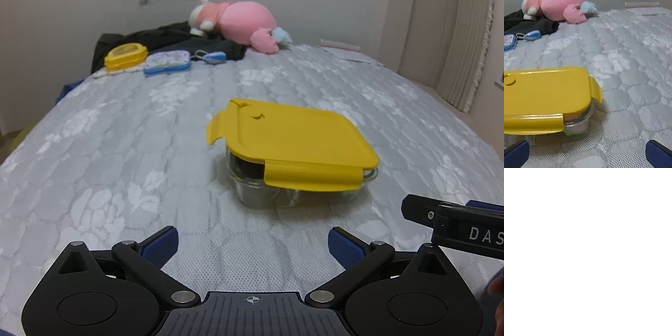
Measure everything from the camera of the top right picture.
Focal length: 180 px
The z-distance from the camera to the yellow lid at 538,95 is 28.4 cm.
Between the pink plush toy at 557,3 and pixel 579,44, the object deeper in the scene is the pink plush toy at 557,3.
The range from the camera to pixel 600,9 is 128.2 cm.
